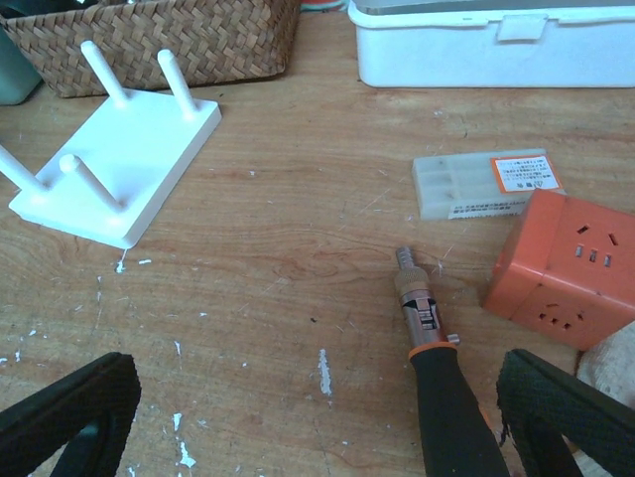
How much distance separates the camera from the screwdriver located at 446,397?
Roughly 19.1cm from the viewpoint.
In this picture, how far from the camera is the spot at 273,374?
Depth: 23.3cm.
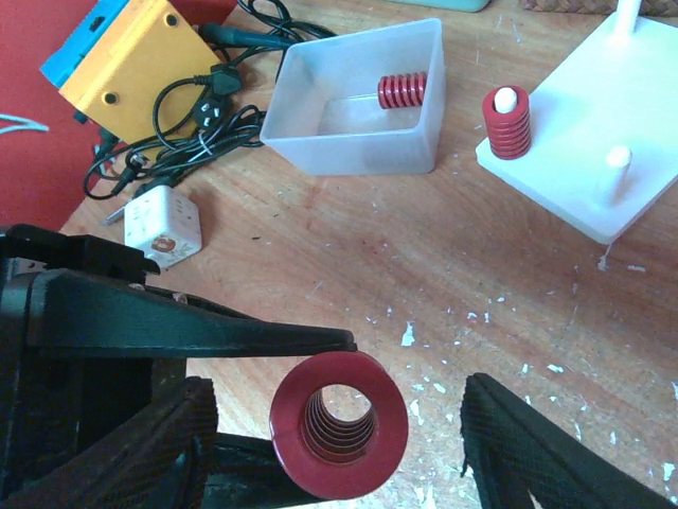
How much distance separates the camera from the bare peg located at 618,161?
Roughly 22.8cm from the viewpoint.
In this picture, how far from the camera is the white peg board located at 577,202?
Depth: 28.6cm.
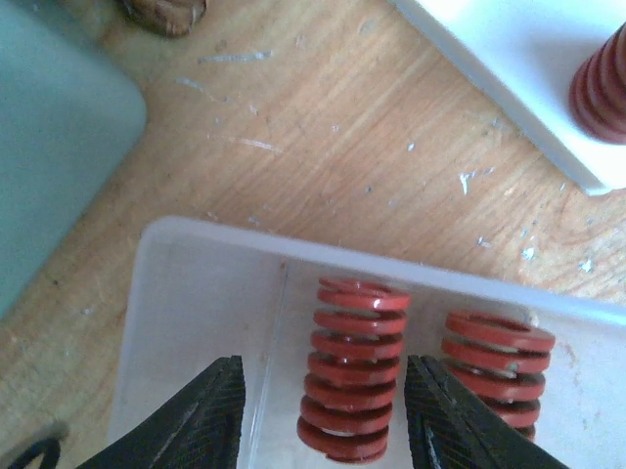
How much distance separates the camera from the bin located at 196,293?
Roughly 16.0cm from the viewpoint.
In this picture, how far from the camera is the spot at 525,346?
Depth: 10.1cm.
